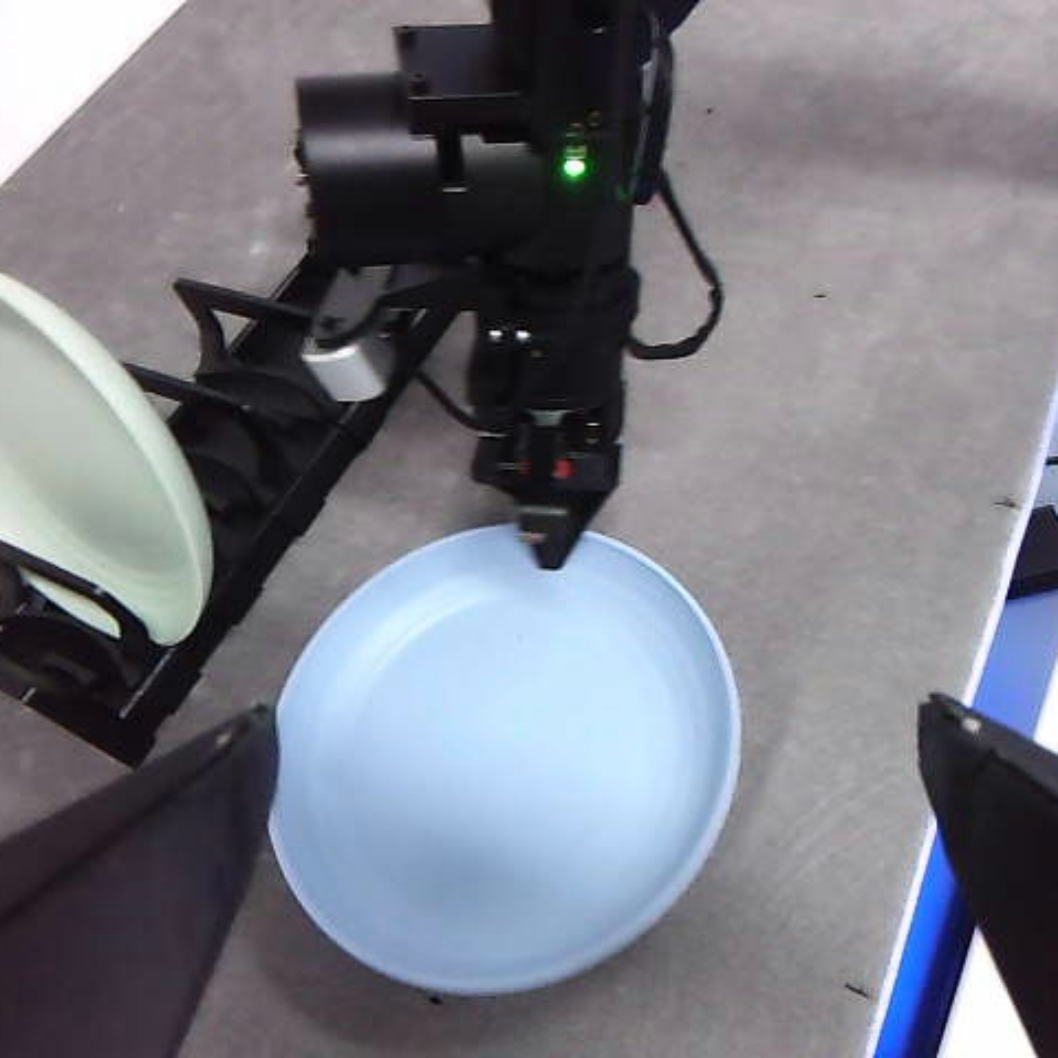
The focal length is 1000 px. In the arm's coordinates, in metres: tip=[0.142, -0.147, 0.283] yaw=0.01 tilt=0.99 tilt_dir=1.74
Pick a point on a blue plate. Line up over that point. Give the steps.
Blue plate: at (508, 761)
Where the gripper would land: (789, 1047)
Offset right in the picture ≈ -0.107 m
Offset up in the picture ≈ 0.113 m
Picture right, in the arm's axes = (cos(yaw), sin(yaw)) = (cos(0.01), sin(0.01)) = (1.000, 0.010)
Picture up, in the arm's axes = (-sin(yaw), cos(yaw)) = (-0.010, 1.000)
Move = offset right × picture right + offset up × picture up = -0.107 × (1.000, 0.010) + 0.113 × (-0.010, 1.000) = (-0.108, 0.112) m
New position = tip + move = (0.142, -0.147) + (-0.108, 0.112) = (0.034, -0.035) m
Distance to move = √((-0.108)² + 0.112²) = 0.156 m
Lined up to begin with (within 0.02 m)? 0.156 ≥ 0.02, so no
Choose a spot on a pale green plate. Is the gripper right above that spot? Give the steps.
Pale green plate: at (34, 441)
Where the gripper would land: (789, 1047)
Offset right in the picture ≈ -0.314 m
Offset up in the picture ≈ 0.253 m
Picture right, in the arm's axes = (cos(yaw), sin(yaw)) = (cos(0.01), sin(0.01)) = (1.000, 0.010)
Picture up, in the arm's axes = (-sin(yaw), cos(yaw)) = (-0.010, 1.000)
Move = offset right × picture right + offset up × picture up = -0.314 × (1.000, 0.010) + 0.253 × (-0.010, 1.000) = (-0.317, 0.250) m
New position = tip + move = (0.142, -0.147) + (-0.317, 0.250) = (-0.175, 0.103) m
Distance to move = √((-0.317)² + 0.250²) = 0.404 m
Lined up (within 0.02 m)? 0.404 ≥ 0.02, so no
